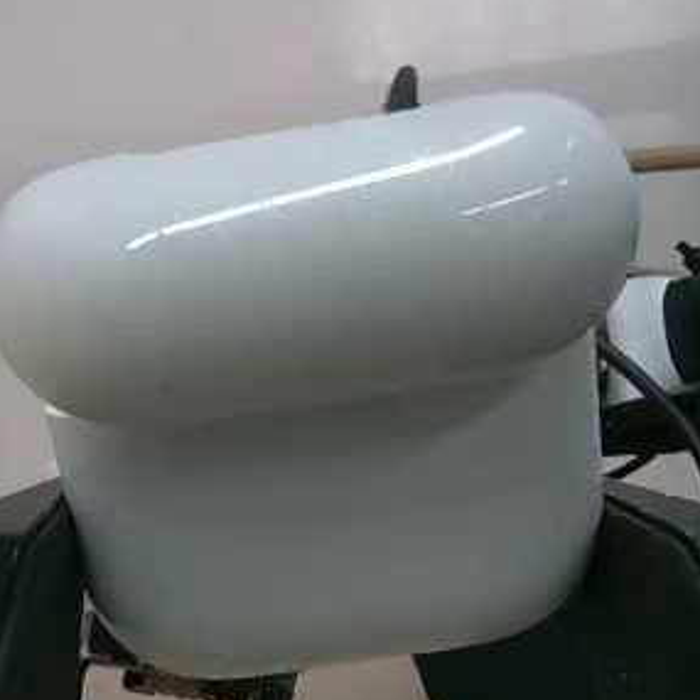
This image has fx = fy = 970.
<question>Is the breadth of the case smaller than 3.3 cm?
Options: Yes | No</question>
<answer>No</answer>
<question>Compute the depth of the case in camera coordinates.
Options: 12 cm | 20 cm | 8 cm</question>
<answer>8 cm</answer>
